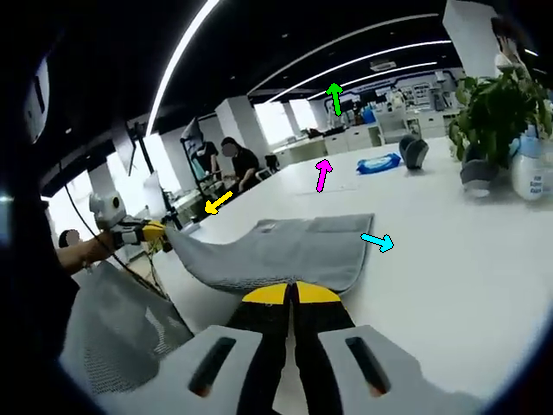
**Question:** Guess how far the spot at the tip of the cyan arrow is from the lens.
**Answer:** 0.28 m.

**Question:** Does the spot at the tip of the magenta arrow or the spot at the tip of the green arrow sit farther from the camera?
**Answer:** The spot at the tip of the green arrow.

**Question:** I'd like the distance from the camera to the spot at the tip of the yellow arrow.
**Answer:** 2.51 m.

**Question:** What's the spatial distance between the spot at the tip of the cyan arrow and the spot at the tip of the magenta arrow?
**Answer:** 0.86 m.

